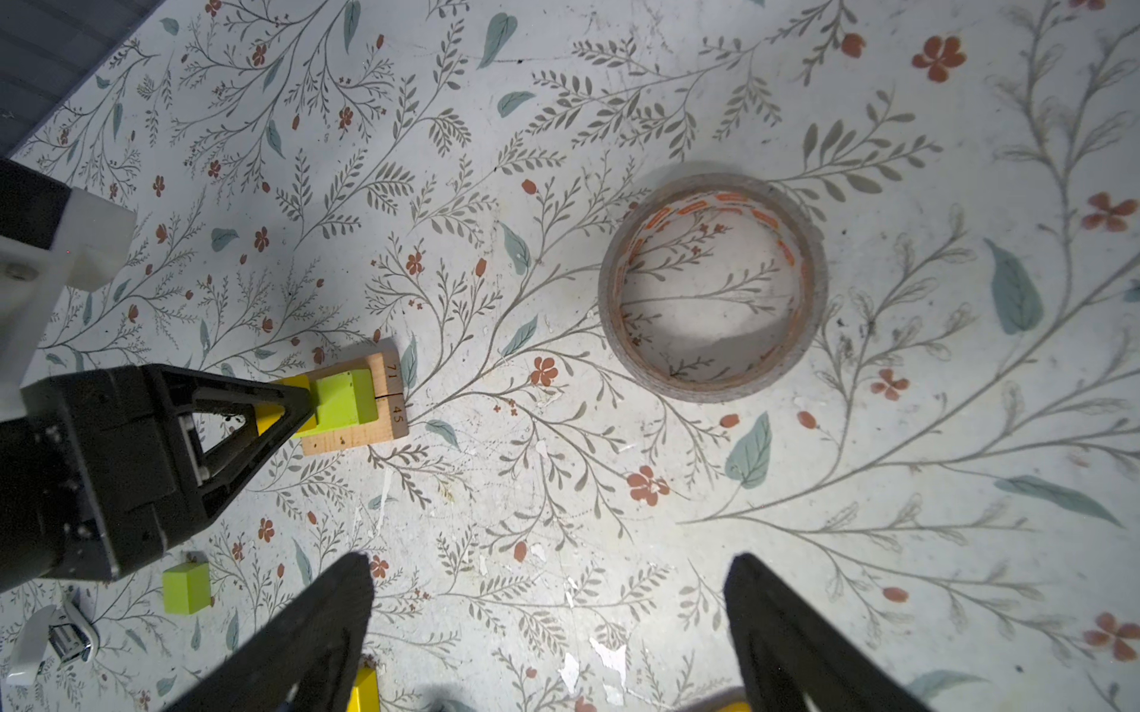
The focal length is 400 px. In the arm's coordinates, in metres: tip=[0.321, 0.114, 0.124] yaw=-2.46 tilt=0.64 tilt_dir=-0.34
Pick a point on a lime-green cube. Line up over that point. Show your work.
Lime-green cube: pixel (187, 577)
Spot straight below the gripper: (628, 469)
Error right in the image ≈ -0.331 m
Error up in the image ≈ -0.097 m
Image right, in the arm's axes = (cos(yaw), sin(yaw)) = (cos(-2.46), sin(-2.46)) = (-0.777, -0.630)
Image up, in the arm's axes = (-sin(yaw), cos(yaw)) = (0.630, -0.777)
Move = error right × image right + error up × image up = -0.331 × (-0.777, -0.630) + (-0.097) × (0.630, -0.777) = (0.196, 0.284) m
Goal = tip + move = (0.321, 0.114) + (0.196, 0.284) = (0.517, 0.398) m
Distance to move = √(0.196² + 0.284²) = 0.345 m
Lined up to begin with (within 0.02 m)? 0.345 ≥ 0.02, so no
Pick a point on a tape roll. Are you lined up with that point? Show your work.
Tape roll: pixel (730, 196)
Spot straight below the gripper: (628, 469)
Error right in the image ≈ 0.049 m
Error up in the image ≈ 0.115 m
Image right, in the arm's axes = (cos(yaw), sin(yaw)) = (cos(-2.46), sin(-2.46)) = (-0.777, -0.630)
Image up, in the arm's axes = (-sin(yaw), cos(yaw)) = (0.630, -0.777)
Move = error right × image right + error up × image up = 0.049 × (-0.777, -0.630) + 0.115 × (0.630, -0.777) = (0.034, -0.120) m
Goal = tip + move = (0.321, 0.114) + (0.034, -0.120) = (0.355, -0.006) m
Distance to move = √(0.034² + (-0.120)²) = 0.125 m
Lined up (within 0.02 m)? 0.125 ≥ 0.02, so no
